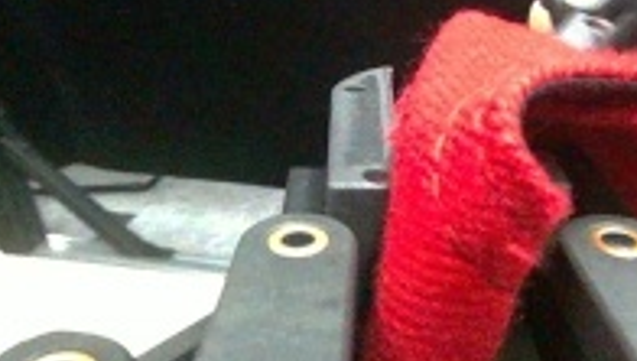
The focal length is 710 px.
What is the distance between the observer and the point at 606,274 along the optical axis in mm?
70

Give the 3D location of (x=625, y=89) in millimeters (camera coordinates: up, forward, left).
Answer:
(11, 83, -37)

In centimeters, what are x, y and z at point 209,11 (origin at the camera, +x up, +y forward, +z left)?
(32.2, 132.7, 20.6)

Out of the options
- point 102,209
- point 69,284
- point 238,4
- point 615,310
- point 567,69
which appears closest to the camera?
point 615,310

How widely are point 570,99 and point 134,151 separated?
1.556 metres

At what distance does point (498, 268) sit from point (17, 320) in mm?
546

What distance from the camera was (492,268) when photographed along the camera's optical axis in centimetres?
7.2

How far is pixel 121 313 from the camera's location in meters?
0.546

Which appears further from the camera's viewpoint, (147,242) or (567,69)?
(147,242)

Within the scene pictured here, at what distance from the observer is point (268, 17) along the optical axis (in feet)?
4.264

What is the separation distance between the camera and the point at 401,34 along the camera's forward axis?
4.062 ft

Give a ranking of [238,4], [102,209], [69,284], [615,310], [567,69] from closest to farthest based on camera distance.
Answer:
[615,310]
[567,69]
[69,284]
[238,4]
[102,209]

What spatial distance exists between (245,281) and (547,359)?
37 mm

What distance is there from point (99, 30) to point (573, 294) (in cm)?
146.2

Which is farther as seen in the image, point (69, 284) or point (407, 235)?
point (69, 284)

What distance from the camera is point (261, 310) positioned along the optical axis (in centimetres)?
6.7

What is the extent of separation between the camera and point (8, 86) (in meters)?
1.549

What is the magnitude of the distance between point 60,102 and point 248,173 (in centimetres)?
44.1

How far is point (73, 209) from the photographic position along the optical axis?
1.560m

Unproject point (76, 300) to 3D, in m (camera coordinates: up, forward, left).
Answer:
(-0.091, 0.567, 0.186)

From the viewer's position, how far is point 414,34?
48.49 inches

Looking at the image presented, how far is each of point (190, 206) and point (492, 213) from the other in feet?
5.605

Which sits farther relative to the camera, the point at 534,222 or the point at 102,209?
the point at 102,209
